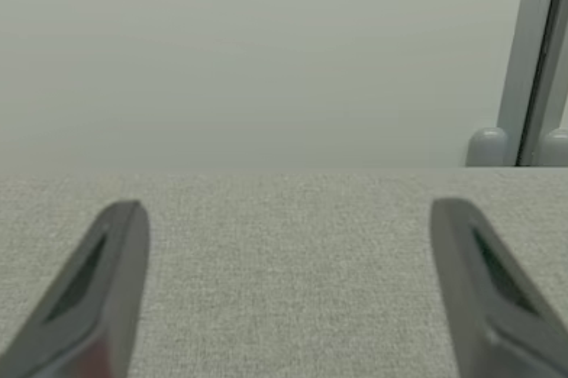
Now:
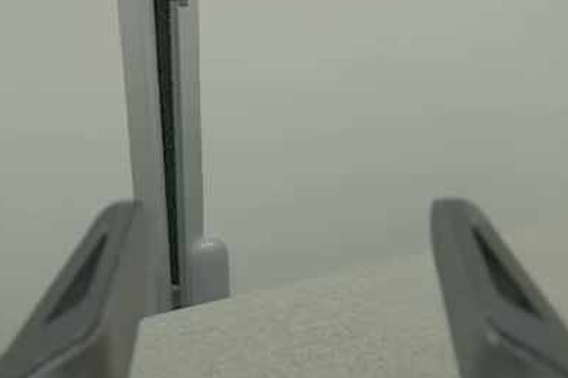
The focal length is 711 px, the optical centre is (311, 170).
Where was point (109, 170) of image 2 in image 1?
[490, 44]
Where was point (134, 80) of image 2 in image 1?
out of view
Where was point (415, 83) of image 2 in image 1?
out of view
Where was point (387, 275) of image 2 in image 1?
out of view
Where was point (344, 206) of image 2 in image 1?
out of view
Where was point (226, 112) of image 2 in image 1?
out of view
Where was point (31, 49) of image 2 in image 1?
out of view
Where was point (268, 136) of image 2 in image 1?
out of view
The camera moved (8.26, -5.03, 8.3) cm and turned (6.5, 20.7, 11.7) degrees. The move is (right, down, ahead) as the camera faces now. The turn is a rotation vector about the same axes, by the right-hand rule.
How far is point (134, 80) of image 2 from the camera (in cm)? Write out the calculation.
Match in image 1: out of view, so can't triangulate
Estimated depth ≈ 62.9 cm
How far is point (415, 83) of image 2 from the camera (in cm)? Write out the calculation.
Match in image 1: out of view, so can't triangulate
Estimated depth ≈ 75.4 cm
